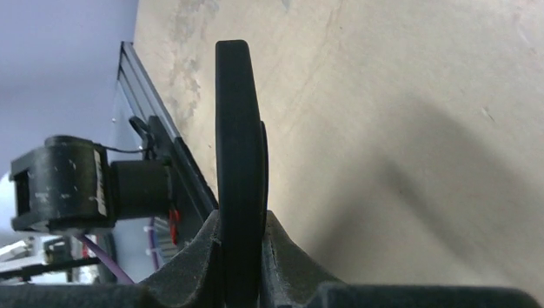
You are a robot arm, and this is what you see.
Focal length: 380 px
Operator: How far into the scene is point <484, 262>, counting from the camera?
A: 718 mm
B: 149 mm
C: 327 mm
D: 68 mm
Robot: B
Operator: between point <437, 130> and point <40, 61> which is further from camera
A: point <40, 61>
B: point <437, 130>
Robot: A
Operator: Has point <53, 146> got more than 610 mm of space between it and the camera?
A: Yes
B: No
Robot: B
Operator: So how far away from us is point <206, 97> in this picture?
A: 3686 mm
B: 1682 mm
C: 767 mm
D: 350 mm
Robot: D
Operator: If I'm looking through this camera, how far away is point <329, 22>?
A: 217 mm
B: 476 mm
Robot: A
Operator: the depth at point <505, 200>?
A: 143 mm
B: 36 mm
C: 71 mm
Robot: A
Operator: Estimate, in the real 3D scene, the distance from point <329, 22> to point <437, 130>.
A: 59 mm
B: 90 mm
Robot: B
